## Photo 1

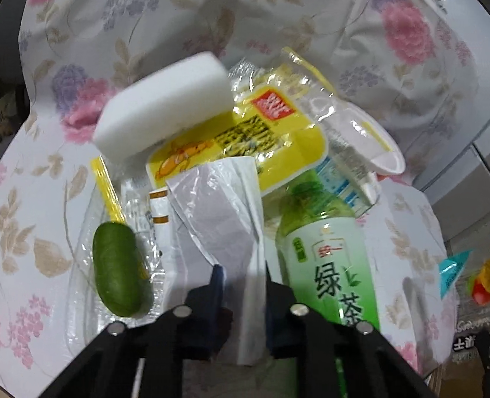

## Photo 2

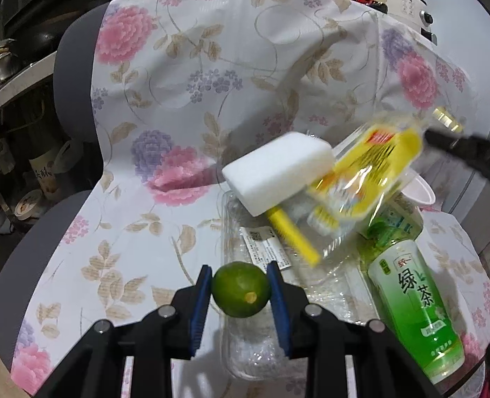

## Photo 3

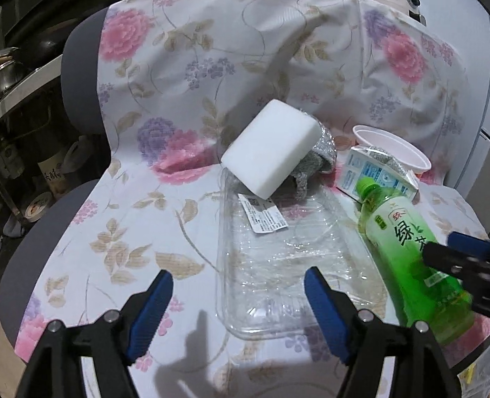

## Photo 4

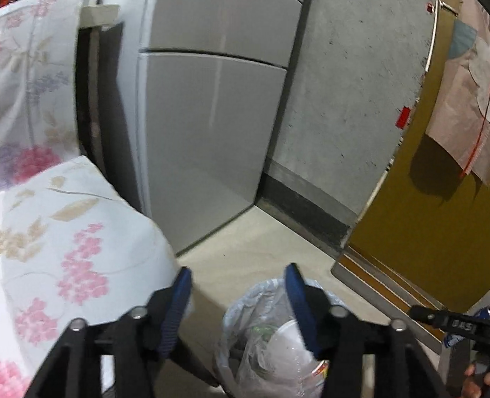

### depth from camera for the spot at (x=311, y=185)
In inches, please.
roughly 34.0 inches

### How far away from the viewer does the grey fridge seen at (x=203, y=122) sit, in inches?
roughly 19.2 inches

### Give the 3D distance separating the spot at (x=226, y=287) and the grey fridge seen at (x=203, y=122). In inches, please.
roughly 19.3 inches

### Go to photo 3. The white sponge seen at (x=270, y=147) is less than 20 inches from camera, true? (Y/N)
Y

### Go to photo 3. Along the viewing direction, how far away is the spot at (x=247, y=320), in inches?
roughly 6.0 inches

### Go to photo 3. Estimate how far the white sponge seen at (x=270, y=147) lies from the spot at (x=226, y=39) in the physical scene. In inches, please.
roughly 7.5 inches

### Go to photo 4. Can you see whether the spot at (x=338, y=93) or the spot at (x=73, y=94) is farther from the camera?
the spot at (x=338, y=93)

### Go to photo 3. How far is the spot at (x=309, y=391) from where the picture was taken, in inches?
roughly 4.2 inches

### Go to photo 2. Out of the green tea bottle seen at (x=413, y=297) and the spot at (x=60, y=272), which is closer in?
the green tea bottle seen at (x=413, y=297)

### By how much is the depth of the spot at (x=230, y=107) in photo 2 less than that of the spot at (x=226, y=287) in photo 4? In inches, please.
14.5 inches

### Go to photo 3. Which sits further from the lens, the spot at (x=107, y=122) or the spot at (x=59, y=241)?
the spot at (x=107, y=122)

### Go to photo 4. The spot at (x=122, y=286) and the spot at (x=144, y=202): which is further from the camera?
the spot at (x=144, y=202)

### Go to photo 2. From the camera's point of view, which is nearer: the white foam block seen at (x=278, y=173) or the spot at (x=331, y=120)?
the white foam block seen at (x=278, y=173)

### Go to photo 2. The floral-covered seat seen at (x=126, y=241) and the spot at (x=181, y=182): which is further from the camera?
the spot at (x=181, y=182)

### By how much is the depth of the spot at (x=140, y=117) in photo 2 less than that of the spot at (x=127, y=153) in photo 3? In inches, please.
2.8 inches

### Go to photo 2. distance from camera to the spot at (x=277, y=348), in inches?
roughly 5.7 inches

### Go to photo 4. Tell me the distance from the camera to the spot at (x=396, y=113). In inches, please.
roughly 21.3 inches

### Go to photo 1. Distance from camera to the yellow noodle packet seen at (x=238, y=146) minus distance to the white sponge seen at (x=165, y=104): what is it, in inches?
roughly 1.2 inches

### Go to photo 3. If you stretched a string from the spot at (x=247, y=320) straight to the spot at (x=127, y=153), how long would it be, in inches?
roughly 13.9 inches

